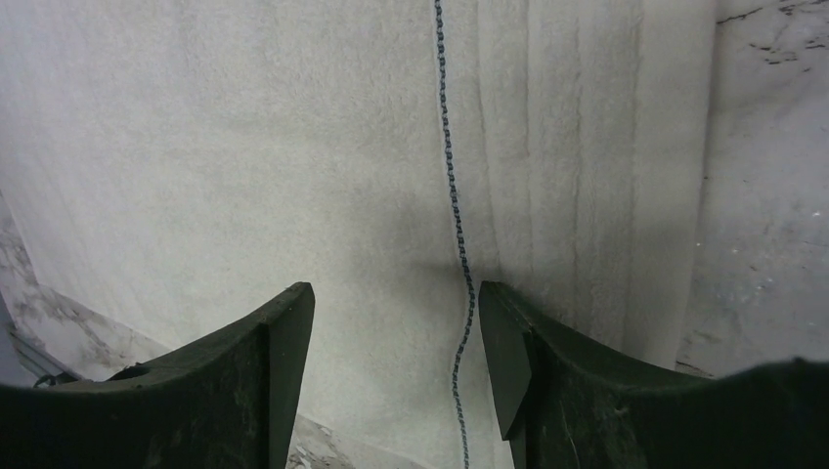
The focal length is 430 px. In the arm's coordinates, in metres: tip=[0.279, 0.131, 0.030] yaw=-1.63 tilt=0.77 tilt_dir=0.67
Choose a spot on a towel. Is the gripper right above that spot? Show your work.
Towel: at (389, 150)
Where the gripper would land: (427, 270)
Gap right in the image ≈ -0.016 m
Gap up in the image ≈ 0.045 m
Image right, in the arm's axes = (cos(yaw), sin(yaw)) = (cos(-1.63), sin(-1.63)) = (-0.059, -0.998)
Image up, in the arm's axes = (-sin(yaw), cos(yaw)) = (0.998, -0.059)
Move = gap right × image right + gap up × image up = -0.016 × (-0.059, -0.998) + 0.045 × (0.998, -0.059) = (0.046, 0.013) m
Goal = tip + move = (0.279, 0.131) + (0.046, 0.013) = (0.325, 0.144) m
Distance to move = √(0.046² + 0.013²) = 0.048 m
Lined up (within 0.02 m)? 0.048 ≥ 0.02, so no
